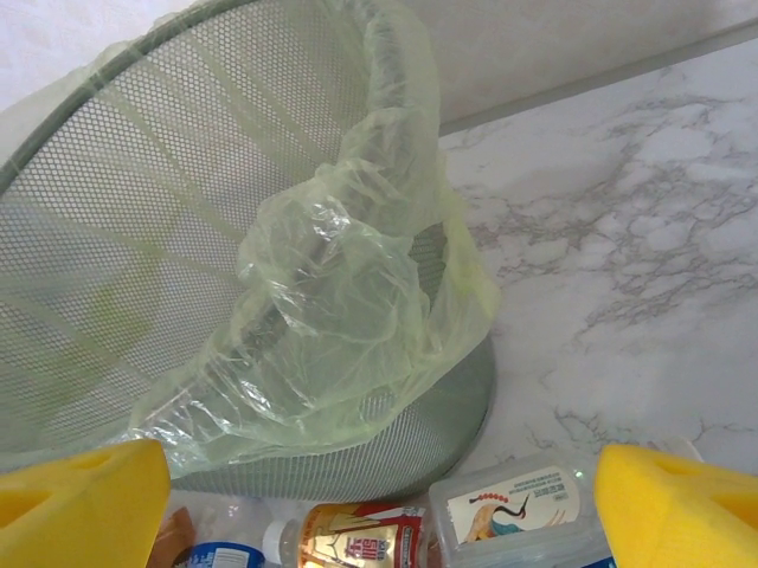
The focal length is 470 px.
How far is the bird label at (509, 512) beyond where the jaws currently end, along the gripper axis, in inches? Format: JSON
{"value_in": 5.0}

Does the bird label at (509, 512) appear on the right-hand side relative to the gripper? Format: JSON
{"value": true}

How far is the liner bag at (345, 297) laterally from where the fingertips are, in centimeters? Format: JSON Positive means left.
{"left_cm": 1.1}

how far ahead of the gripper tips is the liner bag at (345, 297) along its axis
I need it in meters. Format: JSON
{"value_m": 0.048}

